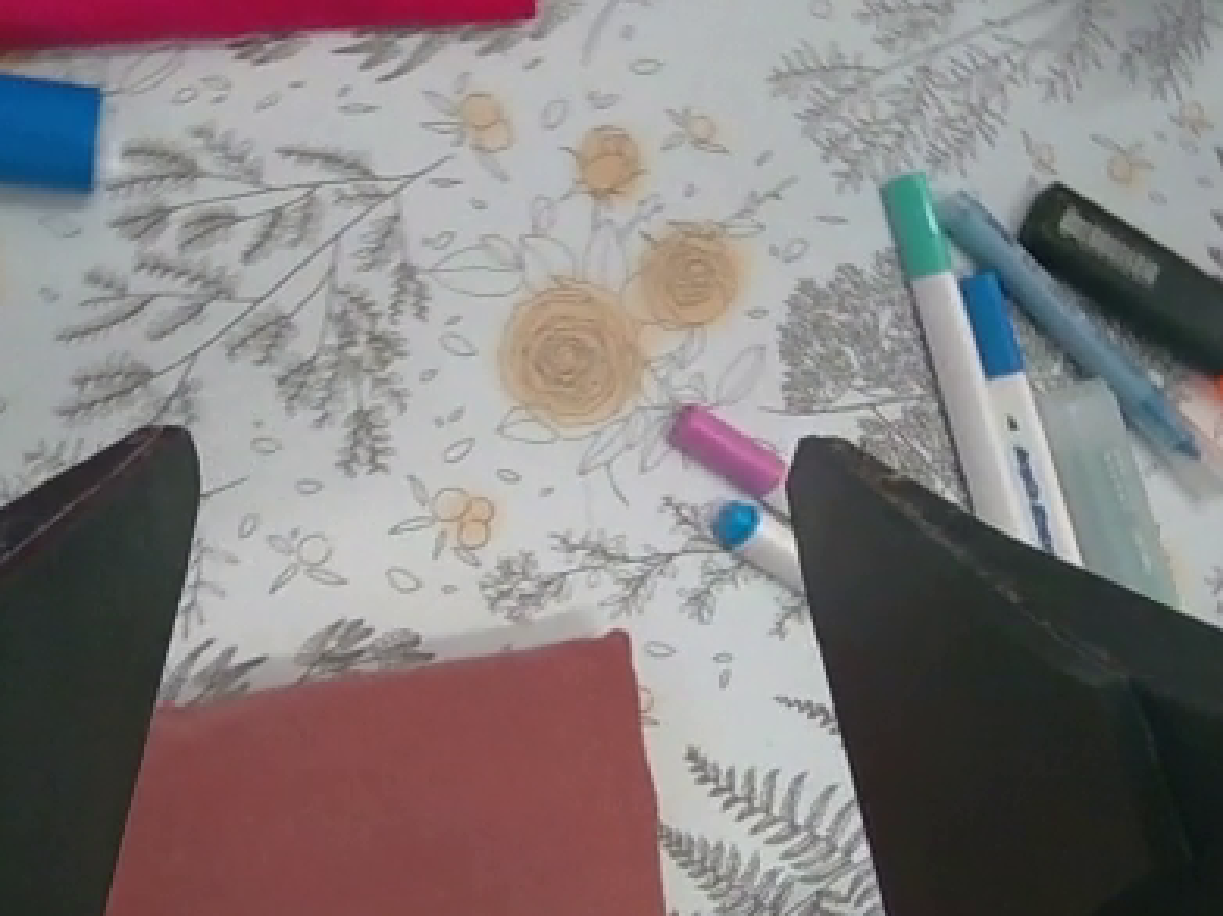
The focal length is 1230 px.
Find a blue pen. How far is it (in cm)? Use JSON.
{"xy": [974, 229], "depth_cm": 35.3}
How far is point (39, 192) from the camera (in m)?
0.312
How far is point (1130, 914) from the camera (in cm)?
7.1
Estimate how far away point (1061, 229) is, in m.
0.355
